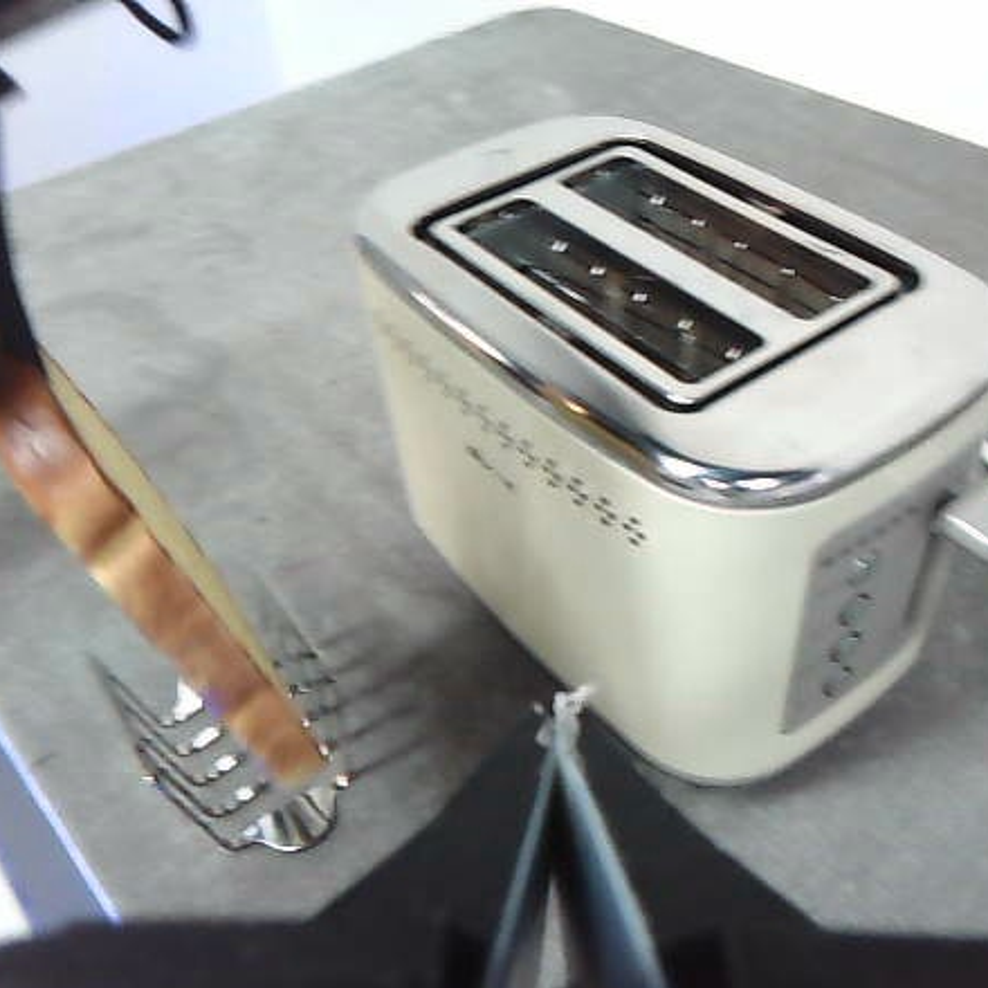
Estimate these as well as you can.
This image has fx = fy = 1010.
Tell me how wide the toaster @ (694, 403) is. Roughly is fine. 0.28 m
